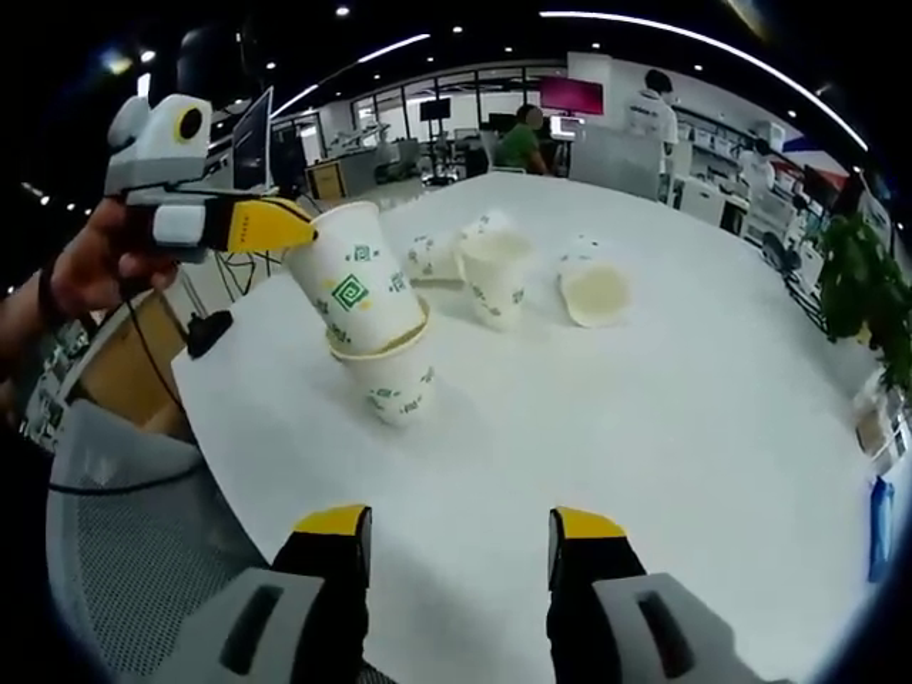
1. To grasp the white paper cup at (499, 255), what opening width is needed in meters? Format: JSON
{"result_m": 0.058}
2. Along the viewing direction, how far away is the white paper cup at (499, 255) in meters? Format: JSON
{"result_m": 0.265}
